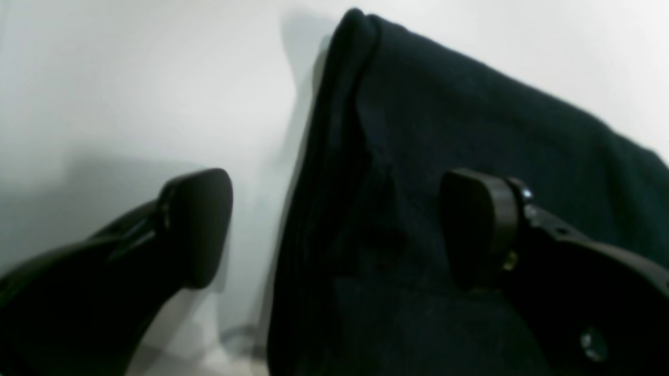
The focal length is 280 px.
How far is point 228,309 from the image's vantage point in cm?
12.3

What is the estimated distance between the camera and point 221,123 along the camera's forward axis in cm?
12.5

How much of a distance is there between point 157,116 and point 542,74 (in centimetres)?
22.4

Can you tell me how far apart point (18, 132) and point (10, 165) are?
13mm

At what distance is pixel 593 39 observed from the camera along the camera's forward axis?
0.19m

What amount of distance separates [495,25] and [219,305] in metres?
0.22

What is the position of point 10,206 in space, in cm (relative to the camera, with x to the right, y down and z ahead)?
(-12.3, 0.6, 10.3)

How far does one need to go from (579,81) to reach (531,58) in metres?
0.04

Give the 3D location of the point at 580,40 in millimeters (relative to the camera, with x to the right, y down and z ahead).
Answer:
(165, -103, 192)

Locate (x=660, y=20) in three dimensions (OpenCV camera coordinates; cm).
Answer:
(24.2, -12.9, 20.7)

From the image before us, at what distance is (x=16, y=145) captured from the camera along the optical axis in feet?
0.34

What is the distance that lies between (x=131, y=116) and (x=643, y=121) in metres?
0.32

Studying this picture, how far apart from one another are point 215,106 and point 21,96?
7.0 centimetres

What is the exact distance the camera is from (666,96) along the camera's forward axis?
20.7cm

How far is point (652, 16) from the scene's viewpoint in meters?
0.20

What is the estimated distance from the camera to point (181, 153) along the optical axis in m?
0.12

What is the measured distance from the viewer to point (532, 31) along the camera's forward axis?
0.18 metres

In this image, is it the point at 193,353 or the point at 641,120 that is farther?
the point at 641,120

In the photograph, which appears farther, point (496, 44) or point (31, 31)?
point (496, 44)

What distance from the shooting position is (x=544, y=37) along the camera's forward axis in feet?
0.61
